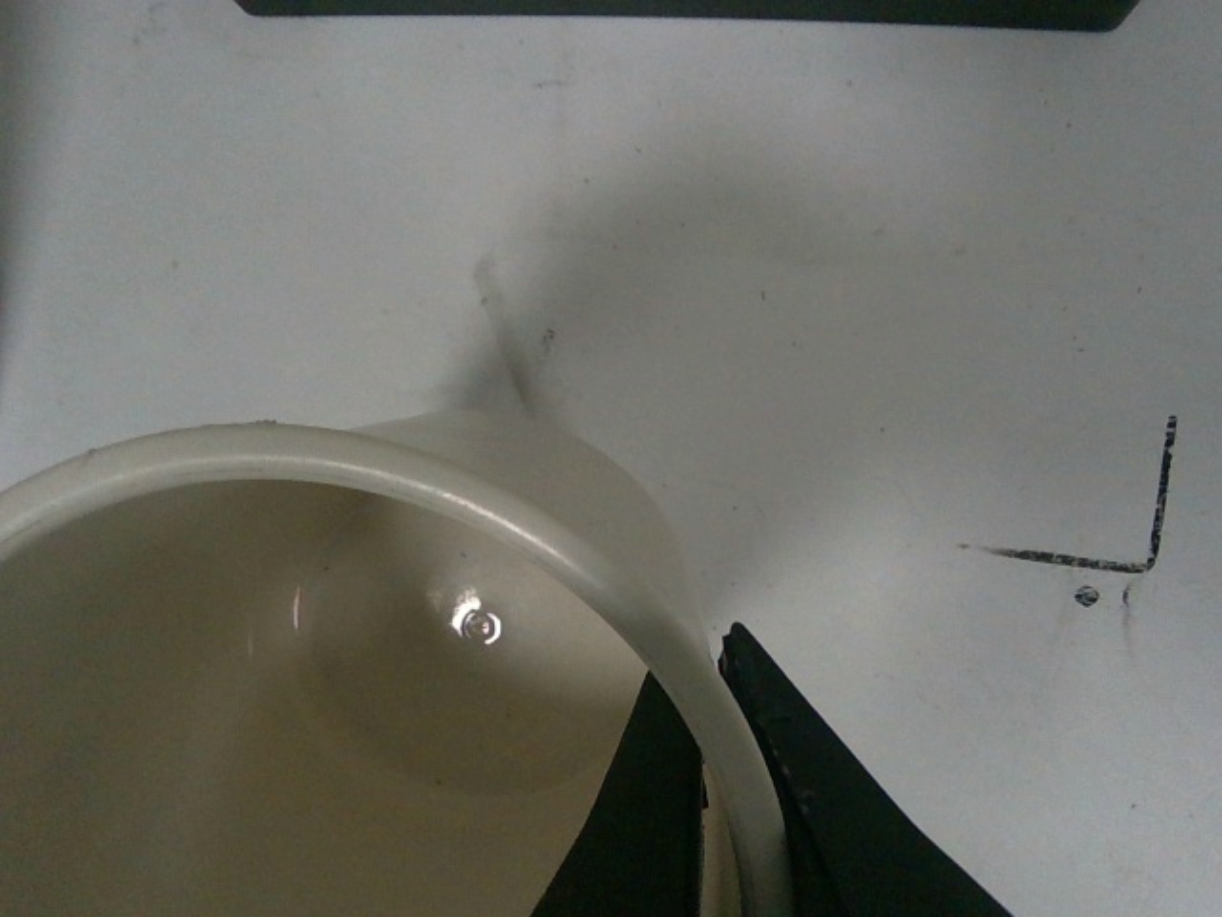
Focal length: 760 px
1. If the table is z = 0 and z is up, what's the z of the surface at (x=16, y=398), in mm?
0 mm
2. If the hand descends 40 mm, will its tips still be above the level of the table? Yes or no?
yes
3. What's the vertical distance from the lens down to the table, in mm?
186 mm
